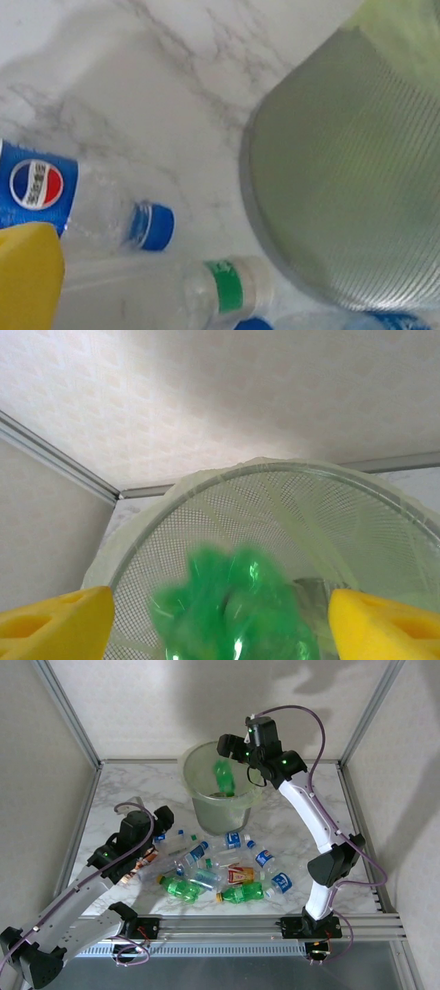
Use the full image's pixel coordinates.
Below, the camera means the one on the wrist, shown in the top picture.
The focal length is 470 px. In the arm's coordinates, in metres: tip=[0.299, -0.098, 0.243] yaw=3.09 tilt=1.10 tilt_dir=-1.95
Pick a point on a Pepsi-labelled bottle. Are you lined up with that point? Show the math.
Pepsi-labelled bottle: at (25, 184)
Spot straight below the gripper: (42, 310)
Gap right in the image: about -0.031 m
Gap up in the image: about 0.055 m
Image right, in the arm's axes = (cos(yaw), sin(yaw)) = (cos(3.09), sin(3.09)) = (-0.999, 0.052)
Image up, in the arm's axes = (-sin(yaw), cos(yaw)) = (-0.052, -0.999)
Move = gap right * image right + gap up * image up = -0.031 * (-0.999, 0.052) + 0.055 * (-0.052, -0.999) = (0.028, -0.057) m
New position = tip + move = (0.299, -0.098) + (0.028, -0.057) = (0.327, -0.155) m
Distance to move = sqrt(0.028^2 + (-0.057)^2) = 0.064 m
Lined up (within 0.02 m)? 0.064 >= 0.02, so no
